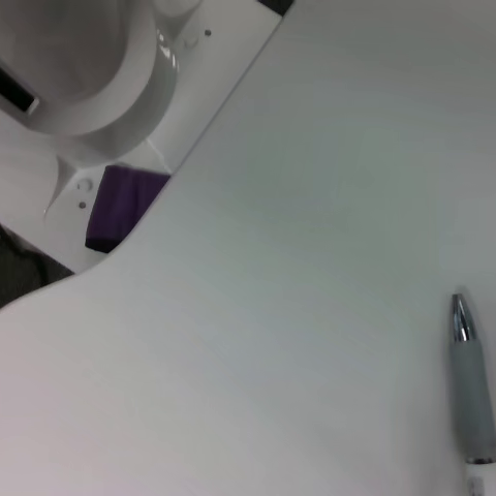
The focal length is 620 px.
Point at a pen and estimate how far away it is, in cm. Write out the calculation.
Location: (472, 407)
Opposite edges: (454, 399), (489, 393)
Apparent size = √((489 − 454)² + (399 − 393)²) = 36 px
Actual size ≈ 1.2 cm
Depth = focal length × actual size ÷ apparent size = 620 × 1.2 ÷ 36 = 20.7 cm
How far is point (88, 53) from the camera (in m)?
0.584
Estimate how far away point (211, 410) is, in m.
0.213
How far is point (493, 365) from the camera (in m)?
0.217
